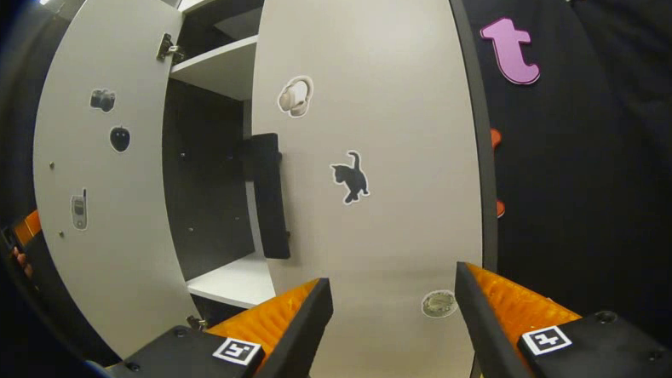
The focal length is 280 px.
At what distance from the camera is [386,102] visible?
271 mm

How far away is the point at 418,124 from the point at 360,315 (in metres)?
0.269

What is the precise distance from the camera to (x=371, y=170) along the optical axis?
28.4 centimetres

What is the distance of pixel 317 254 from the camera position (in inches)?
12.41

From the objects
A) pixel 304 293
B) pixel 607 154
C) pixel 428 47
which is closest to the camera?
pixel 304 293

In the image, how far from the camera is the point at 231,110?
582 mm

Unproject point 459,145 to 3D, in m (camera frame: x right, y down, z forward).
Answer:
(0.126, -0.050, 0.255)

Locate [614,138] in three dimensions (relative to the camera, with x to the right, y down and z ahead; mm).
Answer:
(863, -152, 499)

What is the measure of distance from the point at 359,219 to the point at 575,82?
86.4 cm

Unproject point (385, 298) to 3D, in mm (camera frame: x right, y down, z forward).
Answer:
(53, 150, 299)

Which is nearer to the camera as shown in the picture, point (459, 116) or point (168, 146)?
point (459, 116)

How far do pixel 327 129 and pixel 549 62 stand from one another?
823 mm

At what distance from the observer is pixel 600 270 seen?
0.551m

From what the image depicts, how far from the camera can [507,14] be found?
23.55 inches

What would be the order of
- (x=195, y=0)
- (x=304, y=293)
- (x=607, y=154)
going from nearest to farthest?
(x=304, y=293) < (x=195, y=0) < (x=607, y=154)

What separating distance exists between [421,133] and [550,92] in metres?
0.704

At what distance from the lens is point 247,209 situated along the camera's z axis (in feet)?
2.150

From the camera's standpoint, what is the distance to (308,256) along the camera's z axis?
1.046 ft

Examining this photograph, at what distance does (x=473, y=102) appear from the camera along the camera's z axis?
0.246 meters

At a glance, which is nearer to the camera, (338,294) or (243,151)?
(338,294)

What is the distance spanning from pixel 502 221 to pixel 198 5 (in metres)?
1.011

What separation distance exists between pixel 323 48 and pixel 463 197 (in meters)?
0.252
